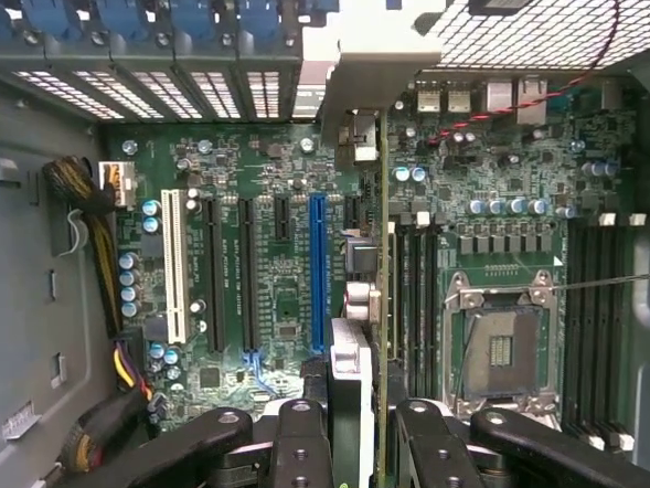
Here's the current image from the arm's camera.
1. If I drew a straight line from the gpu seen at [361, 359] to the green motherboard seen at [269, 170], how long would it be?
15.2 cm
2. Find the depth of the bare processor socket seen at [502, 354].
27.6 cm
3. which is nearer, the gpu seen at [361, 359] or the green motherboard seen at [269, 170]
the gpu
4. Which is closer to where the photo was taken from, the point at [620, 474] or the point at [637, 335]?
the point at [620, 474]
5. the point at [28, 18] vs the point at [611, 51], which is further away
the point at [611, 51]
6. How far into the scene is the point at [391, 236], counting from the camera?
25.4 cm
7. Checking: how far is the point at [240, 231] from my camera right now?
24.6 cm
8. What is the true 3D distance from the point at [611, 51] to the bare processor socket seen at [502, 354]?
17.9 cm
